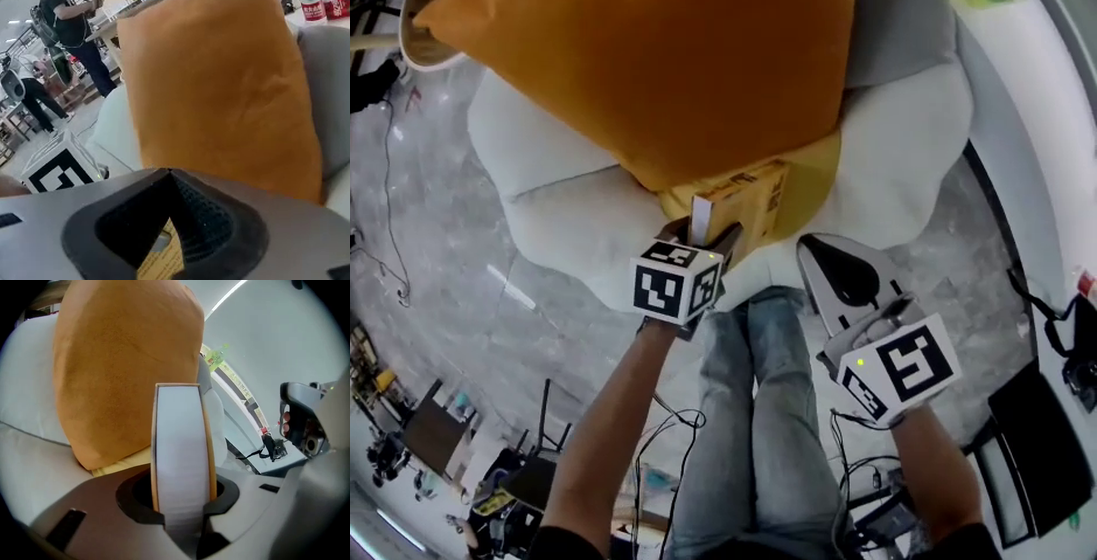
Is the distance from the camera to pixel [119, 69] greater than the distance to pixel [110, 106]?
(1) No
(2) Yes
2
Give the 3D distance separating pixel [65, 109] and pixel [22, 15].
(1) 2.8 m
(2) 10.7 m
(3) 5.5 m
1
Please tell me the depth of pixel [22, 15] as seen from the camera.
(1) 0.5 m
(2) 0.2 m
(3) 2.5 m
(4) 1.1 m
3
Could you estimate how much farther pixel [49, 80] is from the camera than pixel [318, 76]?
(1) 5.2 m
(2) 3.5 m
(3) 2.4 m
3
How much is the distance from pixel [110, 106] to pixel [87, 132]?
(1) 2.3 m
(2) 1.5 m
2
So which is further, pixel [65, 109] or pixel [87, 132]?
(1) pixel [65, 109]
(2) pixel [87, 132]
1
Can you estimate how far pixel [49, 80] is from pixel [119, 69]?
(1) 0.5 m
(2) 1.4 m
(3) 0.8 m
2
